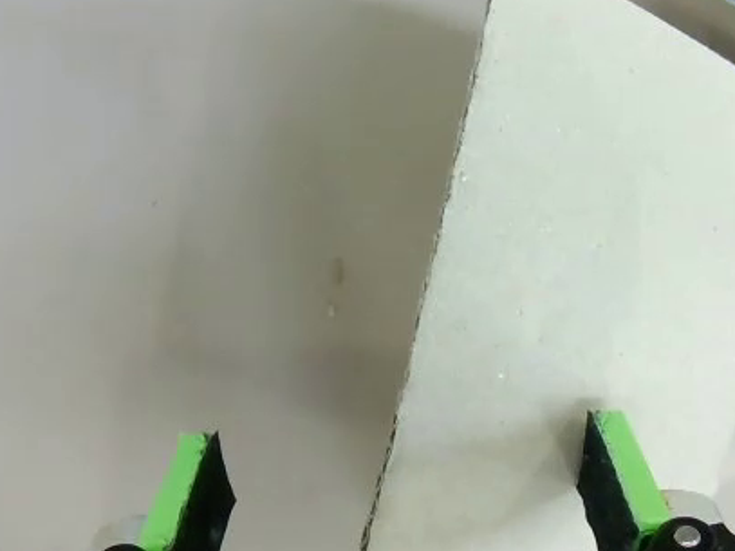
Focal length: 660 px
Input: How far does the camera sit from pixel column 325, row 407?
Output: 26 cm.
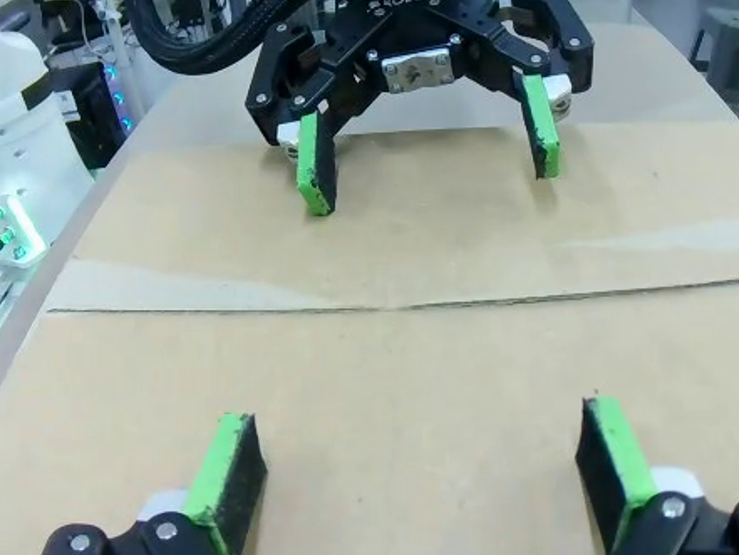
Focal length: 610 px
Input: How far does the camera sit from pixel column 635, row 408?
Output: 15 cm.
